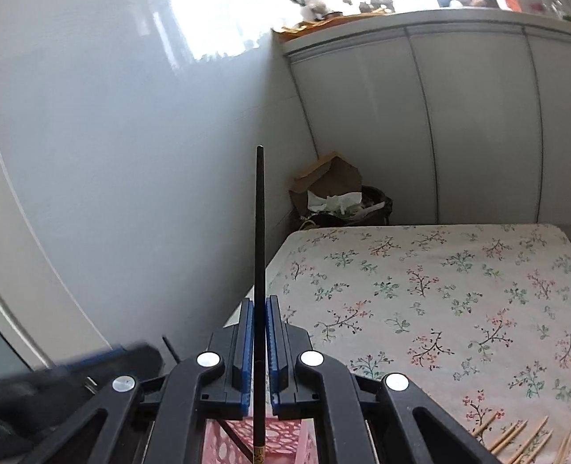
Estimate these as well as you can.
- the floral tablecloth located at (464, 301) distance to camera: 298 mm
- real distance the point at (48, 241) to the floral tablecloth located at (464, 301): 549 mm
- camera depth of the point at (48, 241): 252 mm
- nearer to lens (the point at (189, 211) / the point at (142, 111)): the point at (142, 111)
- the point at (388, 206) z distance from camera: 639 mm
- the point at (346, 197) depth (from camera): 630 mm
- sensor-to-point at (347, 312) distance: 354 mm
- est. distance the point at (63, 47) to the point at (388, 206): 735 mm
